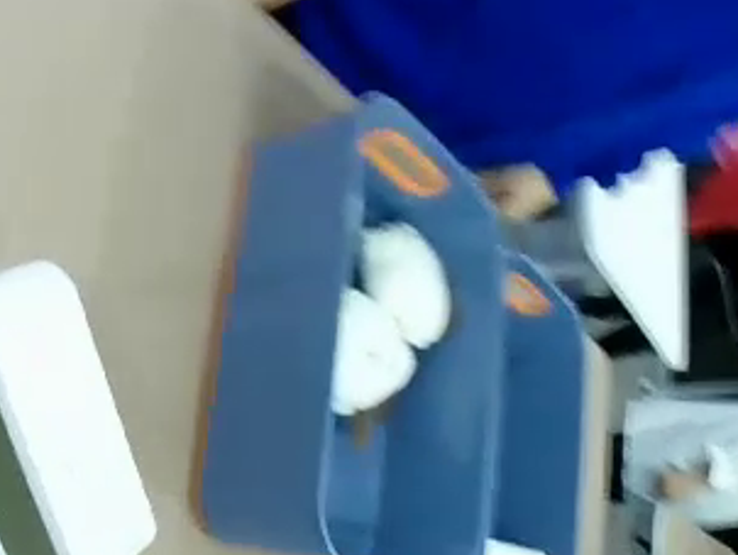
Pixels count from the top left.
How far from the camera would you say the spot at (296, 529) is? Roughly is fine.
The spot at (296, 529) has a depth from the camera of 0.44 m.

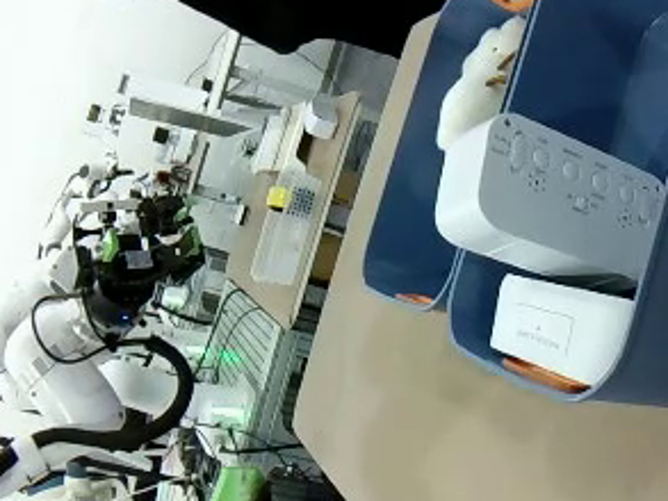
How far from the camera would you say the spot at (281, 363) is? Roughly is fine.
The spot at (281, 363) has a depth from the camera of 2.14 m.

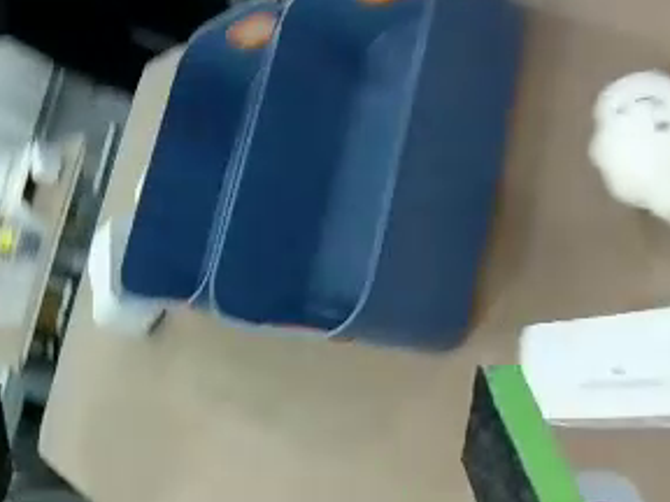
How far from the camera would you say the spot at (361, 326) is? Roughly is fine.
The spot at (361, 326) has a depth from the camera of 0.49 m.

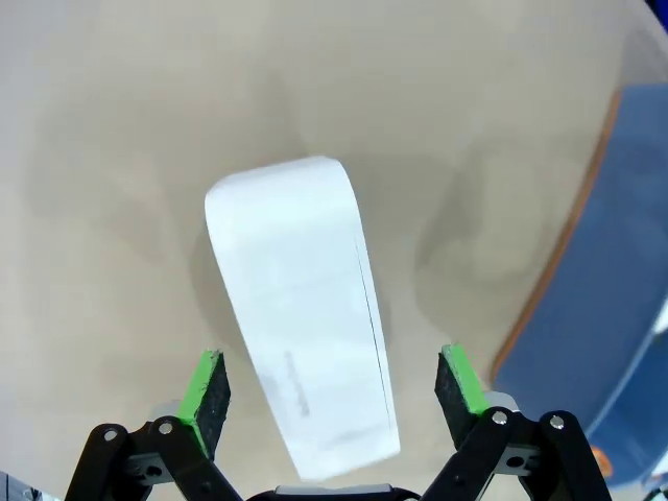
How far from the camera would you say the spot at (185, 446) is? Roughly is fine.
The spot at (185, 446) has a depth from the camera of 0.09 m.

